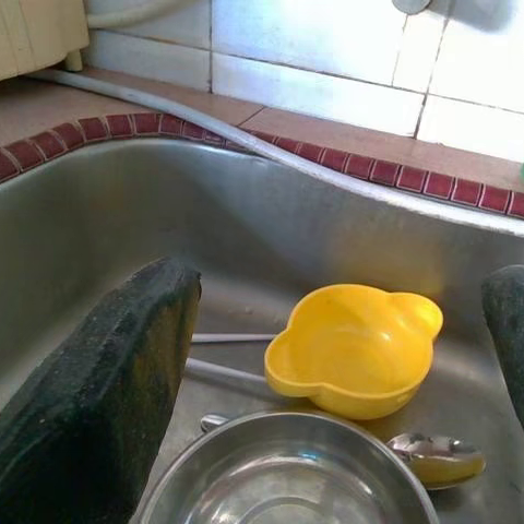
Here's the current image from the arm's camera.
1. Width across the small yellow lobed plastic bowl seen at column 353, row 349, please.
A. 7.4 centimetres
B. 15.3 centimetres
C. 5.1 centimetres
D. 10.6 centimetres
D
2. Tell me which of the small yellow lobed plastic bowl seen at column 353, row 349 and the steel spoon seen at column 437, row 452 sits nearer to the lens.
A. the small yellow lobed plastic bowl
B. the steel spoon
B
3. What distance separates the round steel bowl seen at column 288, row 480 from the camera?
A. 28.4 centimetres
B. 59.6 centimetres
C. 13.5 centimetres
A
